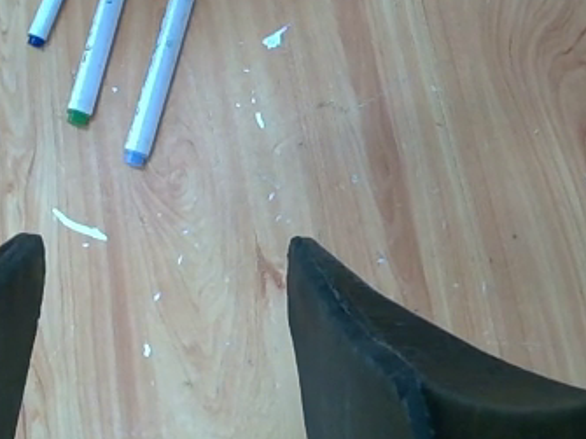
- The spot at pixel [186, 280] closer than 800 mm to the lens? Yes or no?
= Yes.
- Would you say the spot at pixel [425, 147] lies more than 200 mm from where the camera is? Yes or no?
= Yes.
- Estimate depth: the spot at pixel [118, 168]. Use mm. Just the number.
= 341
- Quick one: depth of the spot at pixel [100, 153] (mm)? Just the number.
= 342
